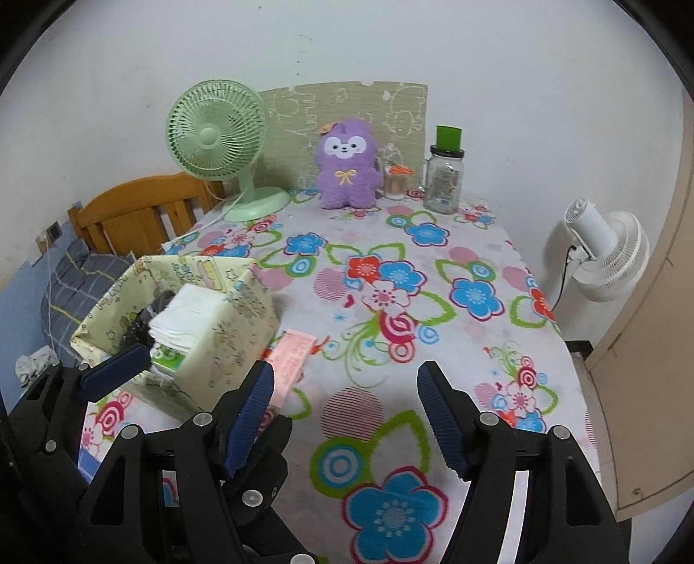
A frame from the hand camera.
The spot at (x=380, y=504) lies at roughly 0.168 m from the camera.
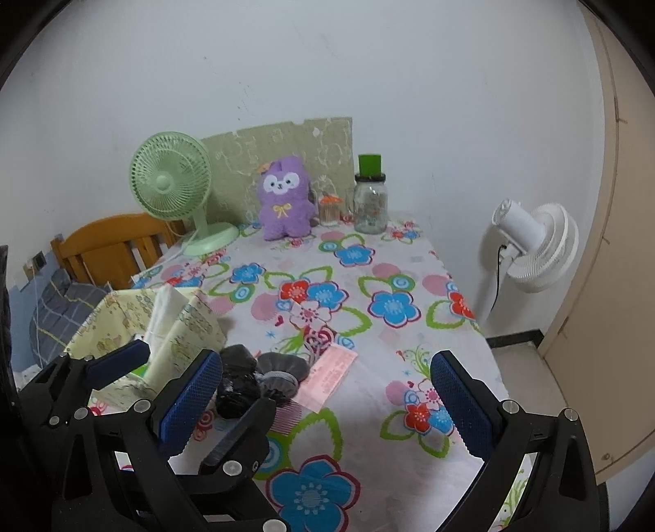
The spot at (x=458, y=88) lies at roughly 0.475 m from the camera.
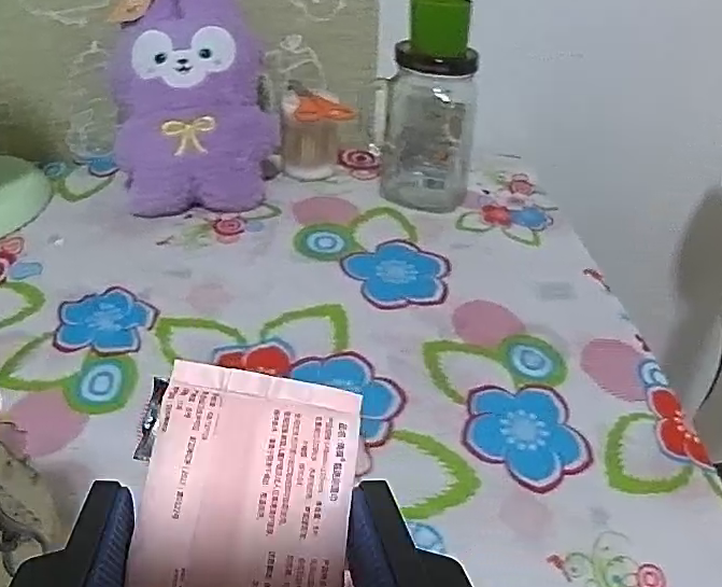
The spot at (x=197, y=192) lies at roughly 0.559 m from the camera.
